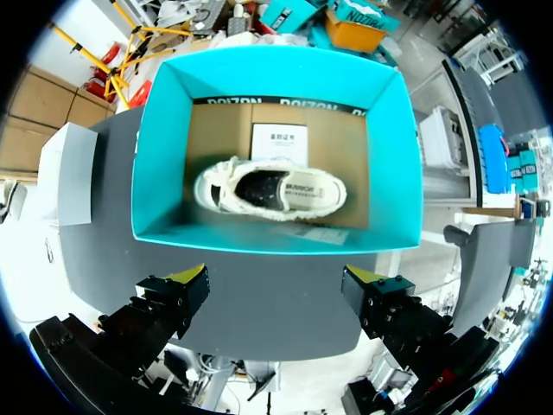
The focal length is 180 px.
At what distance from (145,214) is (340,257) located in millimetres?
362

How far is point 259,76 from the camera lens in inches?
10.24

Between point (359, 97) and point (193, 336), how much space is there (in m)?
0.680

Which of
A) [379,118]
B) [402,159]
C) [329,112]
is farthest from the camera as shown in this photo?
[329,112]

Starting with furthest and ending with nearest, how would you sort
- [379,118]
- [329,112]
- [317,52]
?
[329,112], [379,118], [317,52]

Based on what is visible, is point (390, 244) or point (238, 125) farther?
point (238, 125)

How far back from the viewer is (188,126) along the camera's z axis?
33.7 centimetres

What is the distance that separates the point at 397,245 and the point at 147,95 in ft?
5.624

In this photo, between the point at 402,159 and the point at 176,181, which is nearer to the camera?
the point at 402,159

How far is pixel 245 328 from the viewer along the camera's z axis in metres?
0.352

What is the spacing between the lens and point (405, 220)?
22.8cm

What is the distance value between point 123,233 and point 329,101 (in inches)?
22.85

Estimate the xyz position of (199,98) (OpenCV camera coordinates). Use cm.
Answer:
(-16.3, -22.5, 31.4)

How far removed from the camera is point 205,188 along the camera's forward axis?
28.6cm

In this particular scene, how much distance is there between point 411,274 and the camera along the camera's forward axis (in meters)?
0.468

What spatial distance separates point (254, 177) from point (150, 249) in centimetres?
30.9

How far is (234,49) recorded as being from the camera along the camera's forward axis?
0.195 metres

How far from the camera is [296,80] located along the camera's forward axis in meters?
0.267

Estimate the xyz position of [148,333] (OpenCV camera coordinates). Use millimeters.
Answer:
(-48, 48, 42)

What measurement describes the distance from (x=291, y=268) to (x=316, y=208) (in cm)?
13.5

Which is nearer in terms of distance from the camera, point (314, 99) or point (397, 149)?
point (397, 149)

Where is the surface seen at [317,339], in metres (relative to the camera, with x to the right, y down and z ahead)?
(0.103, 0.333, 0.353)

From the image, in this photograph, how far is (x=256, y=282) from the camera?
0.351 metres
